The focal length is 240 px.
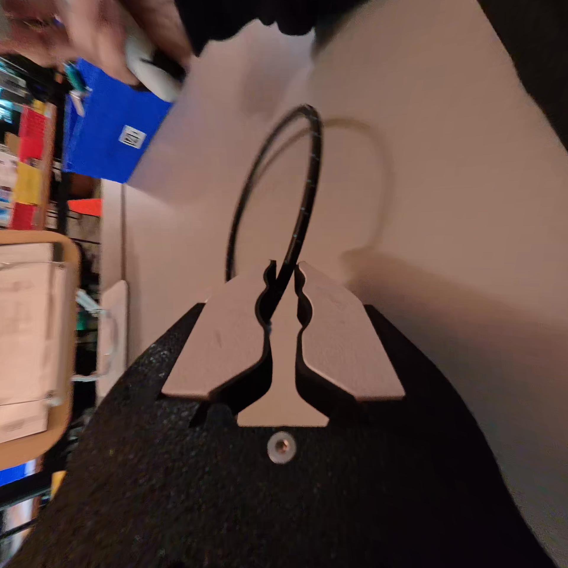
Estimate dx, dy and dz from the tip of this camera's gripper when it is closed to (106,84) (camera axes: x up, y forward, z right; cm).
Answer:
(28.1, 20.5, -26.0)

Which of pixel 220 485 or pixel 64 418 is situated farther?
pixel 64 418

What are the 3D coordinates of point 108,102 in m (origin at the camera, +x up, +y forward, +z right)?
(0.284, 0.373, -0.274)

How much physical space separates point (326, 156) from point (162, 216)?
0.310 metres

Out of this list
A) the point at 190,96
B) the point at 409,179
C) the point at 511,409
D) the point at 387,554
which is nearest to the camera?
the point at 387,554

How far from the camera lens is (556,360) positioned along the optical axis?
10.7 cm

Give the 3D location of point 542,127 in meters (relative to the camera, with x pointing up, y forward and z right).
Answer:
(0.077, 0.116, 0.126)

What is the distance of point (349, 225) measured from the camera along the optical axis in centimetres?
17.8

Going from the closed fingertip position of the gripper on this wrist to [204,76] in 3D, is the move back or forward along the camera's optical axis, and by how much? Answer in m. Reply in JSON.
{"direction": "forward", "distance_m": 0.203}

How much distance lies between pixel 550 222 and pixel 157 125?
54.6cm

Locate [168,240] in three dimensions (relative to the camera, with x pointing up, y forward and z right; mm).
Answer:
(67, 373, -181)

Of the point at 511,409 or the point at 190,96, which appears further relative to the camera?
the point at 190,96

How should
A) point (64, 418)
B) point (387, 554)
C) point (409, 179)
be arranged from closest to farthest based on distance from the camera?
point (387, 554) → point (409, 179) → point (64, 418)

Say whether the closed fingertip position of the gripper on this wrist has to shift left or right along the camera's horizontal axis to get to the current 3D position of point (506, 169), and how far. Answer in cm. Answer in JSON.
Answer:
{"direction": "right", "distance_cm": 11.6}

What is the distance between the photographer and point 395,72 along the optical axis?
166 mm

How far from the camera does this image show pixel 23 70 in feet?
7.765

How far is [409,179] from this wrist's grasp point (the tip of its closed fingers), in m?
0.100

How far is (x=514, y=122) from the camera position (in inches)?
4.86

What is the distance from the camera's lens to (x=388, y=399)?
0.204 feet

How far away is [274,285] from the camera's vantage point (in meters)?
0.127

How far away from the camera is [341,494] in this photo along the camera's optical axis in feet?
0.140

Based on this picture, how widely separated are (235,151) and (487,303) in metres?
0.282

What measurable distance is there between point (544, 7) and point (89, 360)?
7.001 feet

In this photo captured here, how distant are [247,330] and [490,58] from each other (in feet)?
0.645

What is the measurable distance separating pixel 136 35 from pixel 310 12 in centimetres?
13.8

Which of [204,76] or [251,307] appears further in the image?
[204,76]

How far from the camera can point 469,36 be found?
139 millimetres
